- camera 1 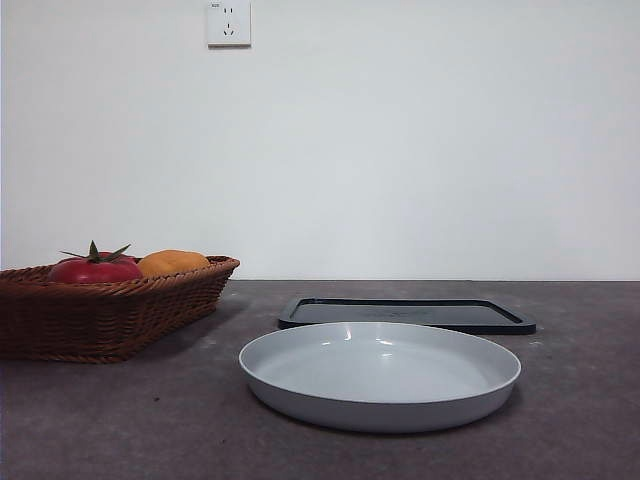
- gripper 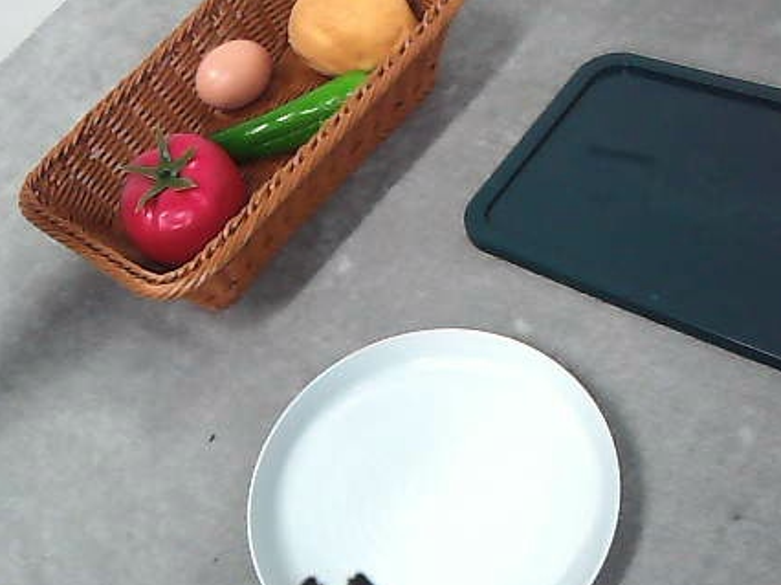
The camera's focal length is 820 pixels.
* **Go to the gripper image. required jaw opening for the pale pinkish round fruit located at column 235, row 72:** 0.05 m
